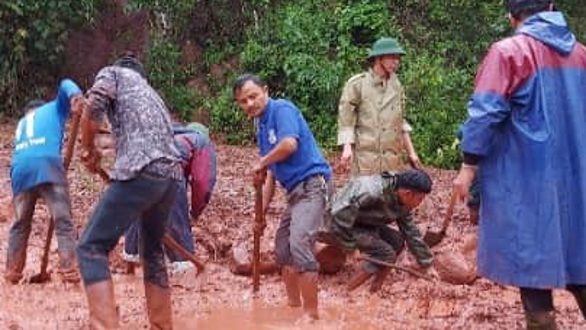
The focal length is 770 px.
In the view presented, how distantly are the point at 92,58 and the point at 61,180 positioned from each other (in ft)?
31.3

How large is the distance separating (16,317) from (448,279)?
9.93 ft

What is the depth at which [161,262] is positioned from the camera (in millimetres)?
4241

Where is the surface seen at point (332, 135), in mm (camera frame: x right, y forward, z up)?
(596, 11796, 440)

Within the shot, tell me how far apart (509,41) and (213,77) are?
9954mm

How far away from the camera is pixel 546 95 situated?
3.81 metres

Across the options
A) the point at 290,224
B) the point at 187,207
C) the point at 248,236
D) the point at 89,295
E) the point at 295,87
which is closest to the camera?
the point at 89,295

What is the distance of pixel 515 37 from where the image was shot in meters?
3.87

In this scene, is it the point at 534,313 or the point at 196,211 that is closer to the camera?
the point at 534,313

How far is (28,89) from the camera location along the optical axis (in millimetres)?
13317

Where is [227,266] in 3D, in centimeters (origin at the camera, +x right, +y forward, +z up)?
(-54, 618, -82)

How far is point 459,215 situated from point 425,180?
98.5 inches

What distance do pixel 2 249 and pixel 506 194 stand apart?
4.41 metres

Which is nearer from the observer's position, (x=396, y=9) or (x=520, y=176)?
(x=520, y=176)

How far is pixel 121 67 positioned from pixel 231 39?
973 cm

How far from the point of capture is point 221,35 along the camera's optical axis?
13769 mm

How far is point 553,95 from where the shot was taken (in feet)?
12.6

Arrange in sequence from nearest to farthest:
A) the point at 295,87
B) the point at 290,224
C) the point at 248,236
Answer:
the point at 290,224 → the point at 248,236 → the point at 295,87

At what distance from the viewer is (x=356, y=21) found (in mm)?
12601

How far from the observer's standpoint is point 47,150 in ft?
17.2

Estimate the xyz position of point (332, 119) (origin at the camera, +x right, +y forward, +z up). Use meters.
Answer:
(0.60, 11.93, 0.69)

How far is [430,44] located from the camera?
12.8 m
